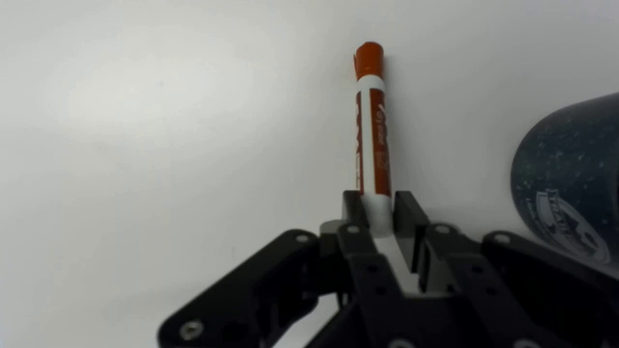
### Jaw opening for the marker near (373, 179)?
1.6cm

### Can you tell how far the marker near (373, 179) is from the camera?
17.7cm

